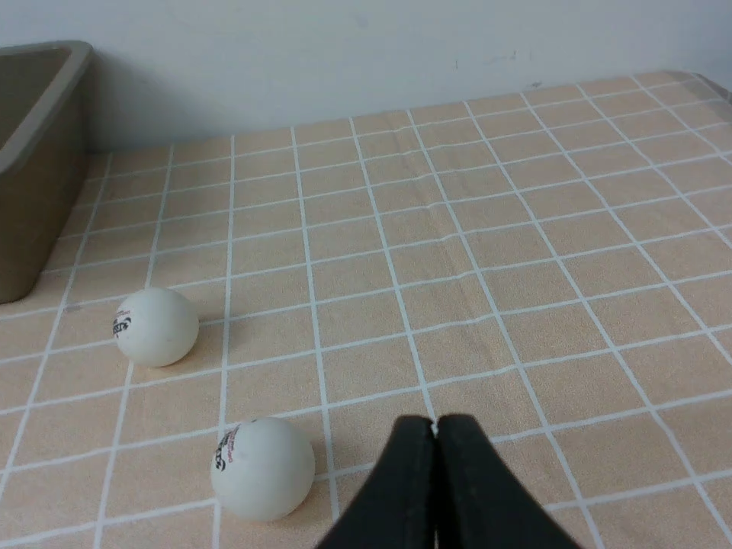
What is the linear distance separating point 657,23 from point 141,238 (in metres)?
0.437

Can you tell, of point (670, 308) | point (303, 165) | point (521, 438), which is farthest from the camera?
point (303, 165)

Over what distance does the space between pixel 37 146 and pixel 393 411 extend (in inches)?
10.75

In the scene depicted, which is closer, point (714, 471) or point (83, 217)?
point (714, 471)

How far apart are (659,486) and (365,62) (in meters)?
0.400

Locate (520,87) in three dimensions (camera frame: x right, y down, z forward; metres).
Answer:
(0.131, -0.158, 0.581)

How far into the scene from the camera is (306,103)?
0.571 metres

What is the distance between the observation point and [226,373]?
1.160ft

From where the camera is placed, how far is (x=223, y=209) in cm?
48.5

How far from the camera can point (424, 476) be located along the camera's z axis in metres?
0.092

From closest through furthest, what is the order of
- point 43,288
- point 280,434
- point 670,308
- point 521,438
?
point 280,434, point 521,438, point 670,308, point 43,288

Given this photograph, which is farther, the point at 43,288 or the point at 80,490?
the point at 43,288

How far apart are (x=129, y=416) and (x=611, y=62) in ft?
1.536

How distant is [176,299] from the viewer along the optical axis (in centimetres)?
35.4

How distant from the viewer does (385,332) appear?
0.362 meters

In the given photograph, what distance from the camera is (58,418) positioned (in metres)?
0.344

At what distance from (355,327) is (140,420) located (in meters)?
0.114

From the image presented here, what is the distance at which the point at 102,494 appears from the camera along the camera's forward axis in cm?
30.3

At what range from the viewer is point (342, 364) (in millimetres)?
347

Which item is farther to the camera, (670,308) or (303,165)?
(303,165)

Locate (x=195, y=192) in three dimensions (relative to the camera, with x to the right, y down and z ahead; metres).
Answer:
(-0.122, -0.059, 0.508)

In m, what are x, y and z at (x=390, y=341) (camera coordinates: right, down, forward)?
(0.013, 0.035, 0.356)

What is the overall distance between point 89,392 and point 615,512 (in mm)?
255
